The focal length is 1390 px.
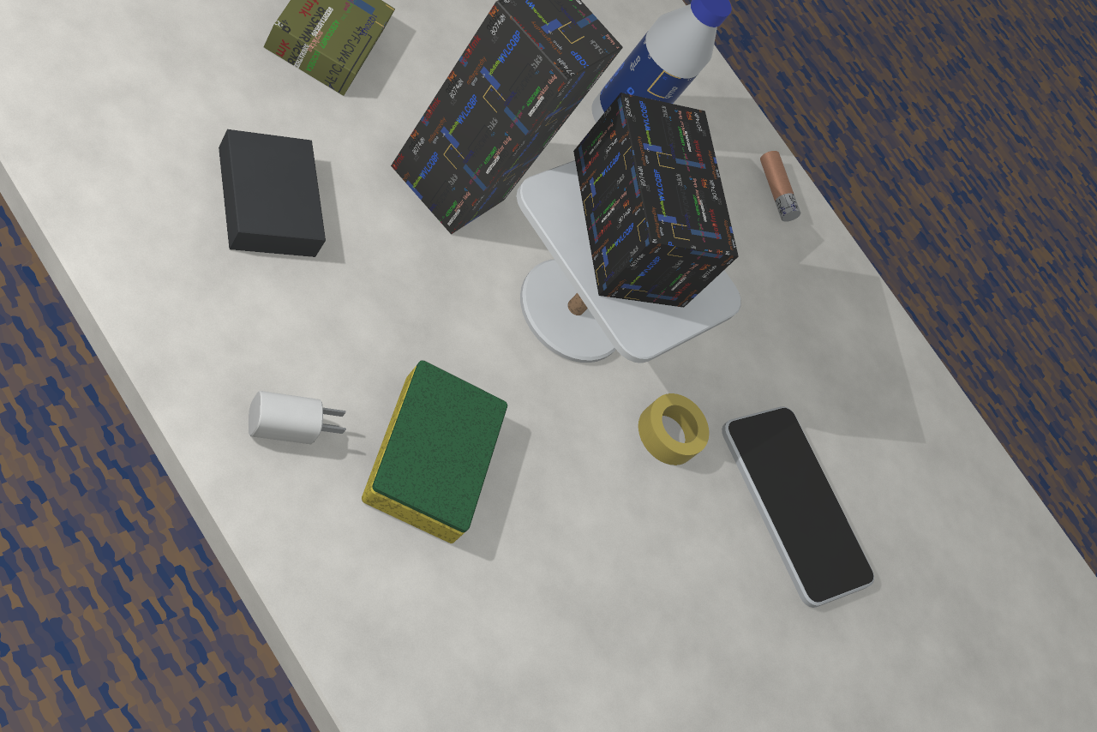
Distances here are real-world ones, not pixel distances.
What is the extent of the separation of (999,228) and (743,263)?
62.50 inches

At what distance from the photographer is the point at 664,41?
3.669 ft

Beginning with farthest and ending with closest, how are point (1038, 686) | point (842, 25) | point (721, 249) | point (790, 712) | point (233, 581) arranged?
point (842, 25)
point (1038, 686)
point (790, 712)
point (721, 249)
point (233, 581)

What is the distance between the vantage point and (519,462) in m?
1.002

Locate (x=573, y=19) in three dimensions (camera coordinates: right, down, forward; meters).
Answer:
(0.017, -0.237, 0.952)

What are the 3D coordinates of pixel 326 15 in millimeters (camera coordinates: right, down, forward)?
(-172, -270, 1077)

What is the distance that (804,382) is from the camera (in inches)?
46.16

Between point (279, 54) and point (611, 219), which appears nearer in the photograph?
point (611, 219)

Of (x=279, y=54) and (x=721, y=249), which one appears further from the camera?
(x=279, y=54)

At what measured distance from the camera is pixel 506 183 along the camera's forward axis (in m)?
1.059

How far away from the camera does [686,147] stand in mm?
979

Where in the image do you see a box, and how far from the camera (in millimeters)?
[503, 105], 968 millimeters

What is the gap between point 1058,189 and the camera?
2.782 metres

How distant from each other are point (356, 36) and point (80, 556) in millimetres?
756

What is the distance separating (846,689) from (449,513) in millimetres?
343

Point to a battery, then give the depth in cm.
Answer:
(780, 186), 125.2 cm

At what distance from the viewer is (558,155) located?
1.164 meters

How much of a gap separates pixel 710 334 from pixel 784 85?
1.494 m

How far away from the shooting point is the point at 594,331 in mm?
1081
